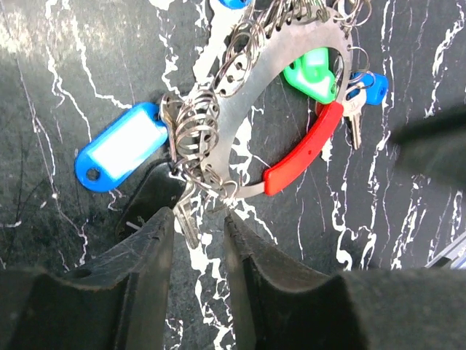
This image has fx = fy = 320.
> If a robot told to pick up whichever of the green-tagged key near (x=307, y=74) or the shiny silver key near (x=181, y=211) is on the left grabbed the wrong one, which did it grab?
the green-tagged key
> If someone looked at this image through the back of the sheet, on which side of the shiny silver key near (x=181, y=211) would they see the green-tagged key near (x=307, y=74), right or left?
left
> Hit the small blue-tagged key near (x=112, y=156) sideways toward the farthest side edge of the frame. Which way is that, right or left?
right
> Want the small blue-tagged key near (x=112, y=156) farther from the image centre? Push it from which side, right or left?
right
